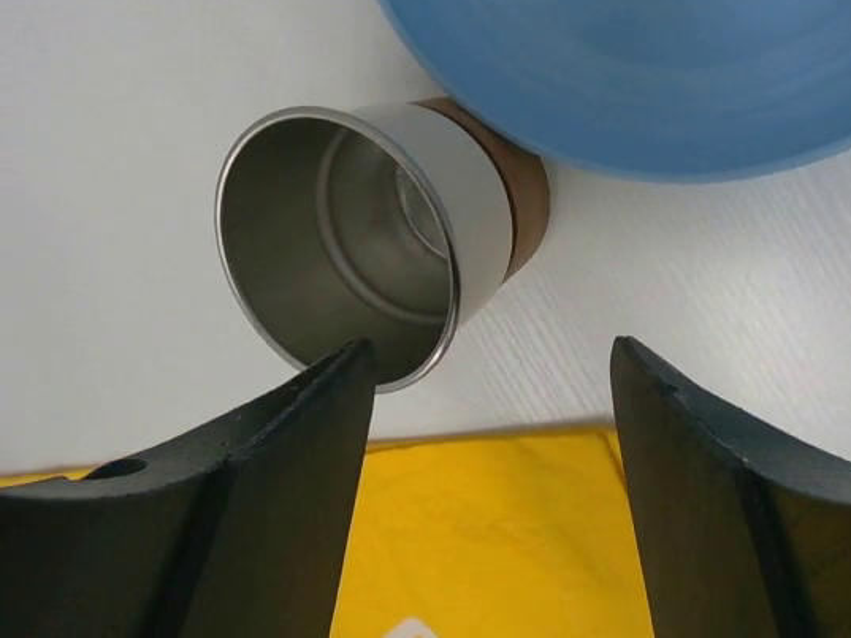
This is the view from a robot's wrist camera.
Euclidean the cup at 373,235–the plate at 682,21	11.9 cm
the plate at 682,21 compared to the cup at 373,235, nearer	the plate
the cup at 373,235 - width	7.2 cm
